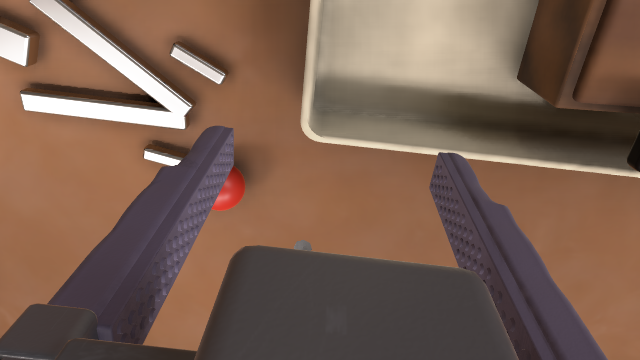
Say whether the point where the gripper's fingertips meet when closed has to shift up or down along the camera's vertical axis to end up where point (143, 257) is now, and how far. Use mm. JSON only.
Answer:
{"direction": "down", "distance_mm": 26}

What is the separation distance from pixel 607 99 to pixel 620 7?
35 mm

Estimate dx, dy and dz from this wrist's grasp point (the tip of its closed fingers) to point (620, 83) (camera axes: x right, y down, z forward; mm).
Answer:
(111, -29, -7)

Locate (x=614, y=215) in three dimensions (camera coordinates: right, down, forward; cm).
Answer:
(17.9, 2.2, 25.2)

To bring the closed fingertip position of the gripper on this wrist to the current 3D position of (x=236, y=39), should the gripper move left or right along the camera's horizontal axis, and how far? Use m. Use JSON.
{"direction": "left", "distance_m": 0.048}

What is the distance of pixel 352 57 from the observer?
8.25 inches

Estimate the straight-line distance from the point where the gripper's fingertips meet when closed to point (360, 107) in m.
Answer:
0.063

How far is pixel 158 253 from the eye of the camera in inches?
3.79

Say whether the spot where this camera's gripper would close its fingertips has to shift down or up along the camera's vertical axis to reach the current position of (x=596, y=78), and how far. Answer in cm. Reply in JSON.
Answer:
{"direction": "up", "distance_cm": 3.1}

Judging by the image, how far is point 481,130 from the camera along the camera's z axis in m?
0.220

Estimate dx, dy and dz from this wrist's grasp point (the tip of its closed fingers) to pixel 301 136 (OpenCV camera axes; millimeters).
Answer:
(-16, -16, 67)

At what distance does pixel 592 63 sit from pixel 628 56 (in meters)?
0.012

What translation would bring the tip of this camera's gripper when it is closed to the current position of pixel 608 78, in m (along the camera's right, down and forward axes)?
(0.106, -0.030, -0.008)

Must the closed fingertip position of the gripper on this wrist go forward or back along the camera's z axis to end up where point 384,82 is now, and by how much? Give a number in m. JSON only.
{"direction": "forward", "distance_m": 0.047}

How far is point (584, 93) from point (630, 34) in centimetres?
2.4

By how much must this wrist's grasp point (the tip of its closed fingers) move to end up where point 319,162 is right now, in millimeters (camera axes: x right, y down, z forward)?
(-6, -1, 75)

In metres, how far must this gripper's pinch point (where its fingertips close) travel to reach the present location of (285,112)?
0.072

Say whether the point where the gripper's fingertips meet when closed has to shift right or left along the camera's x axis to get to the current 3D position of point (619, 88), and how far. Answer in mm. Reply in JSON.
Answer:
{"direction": "right", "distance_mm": 111}

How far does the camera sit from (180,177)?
0.407 ft

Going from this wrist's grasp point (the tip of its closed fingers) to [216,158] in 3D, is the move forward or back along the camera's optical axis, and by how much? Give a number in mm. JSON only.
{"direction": "back", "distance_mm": 27}
